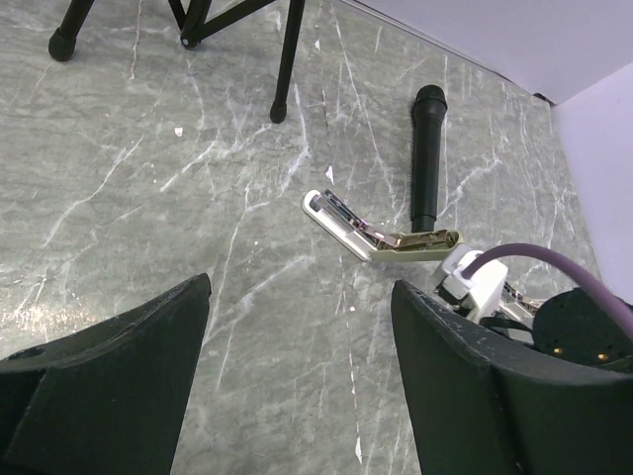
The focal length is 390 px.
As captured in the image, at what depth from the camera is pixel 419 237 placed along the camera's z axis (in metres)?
0.406

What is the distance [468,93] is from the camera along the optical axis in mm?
685

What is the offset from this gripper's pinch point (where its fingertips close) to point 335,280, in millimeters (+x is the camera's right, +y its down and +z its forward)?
(29, 27, 276)

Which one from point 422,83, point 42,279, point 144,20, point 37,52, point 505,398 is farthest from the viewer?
point 422,83

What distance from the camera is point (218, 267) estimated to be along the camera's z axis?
1.195ft

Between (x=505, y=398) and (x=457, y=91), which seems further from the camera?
(x=457, y=91)

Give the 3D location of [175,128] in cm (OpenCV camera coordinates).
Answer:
(-13.9, -11.2, 38.5)

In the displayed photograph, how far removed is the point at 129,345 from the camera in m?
0.086

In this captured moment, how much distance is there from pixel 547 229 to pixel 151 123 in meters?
0.657

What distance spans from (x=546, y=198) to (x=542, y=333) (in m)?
0.571

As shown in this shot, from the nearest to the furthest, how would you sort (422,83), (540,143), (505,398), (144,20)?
1. (505,398)
2. (144,20)
3. (422,83)
4. (540,143)

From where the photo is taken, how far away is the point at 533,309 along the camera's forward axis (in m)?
0.539

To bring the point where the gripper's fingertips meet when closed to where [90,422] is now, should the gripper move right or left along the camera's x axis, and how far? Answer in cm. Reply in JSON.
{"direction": "left", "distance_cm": 3.6}

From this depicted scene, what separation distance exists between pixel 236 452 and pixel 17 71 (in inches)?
14.73

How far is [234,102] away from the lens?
43.0 centimetres

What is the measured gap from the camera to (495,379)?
0.209ft

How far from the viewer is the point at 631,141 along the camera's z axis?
744 mm

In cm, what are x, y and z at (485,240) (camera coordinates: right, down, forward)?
(25.6, 0.1, 58.0)

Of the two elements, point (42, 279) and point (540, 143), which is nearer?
point (42, 279)

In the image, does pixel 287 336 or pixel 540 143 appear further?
pixel 540 143

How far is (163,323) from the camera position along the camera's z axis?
4.15 inches

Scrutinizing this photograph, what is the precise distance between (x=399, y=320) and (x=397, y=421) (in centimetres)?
32.7

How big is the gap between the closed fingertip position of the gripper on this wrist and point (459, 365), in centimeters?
7.9

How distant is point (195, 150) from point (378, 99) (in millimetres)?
291

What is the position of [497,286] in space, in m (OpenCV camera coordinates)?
(0.144, 0.037, 0.303)

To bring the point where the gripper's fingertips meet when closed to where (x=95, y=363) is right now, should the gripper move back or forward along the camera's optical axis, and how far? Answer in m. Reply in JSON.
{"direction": "back", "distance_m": 0.076}

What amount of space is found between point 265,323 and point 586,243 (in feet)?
2.236
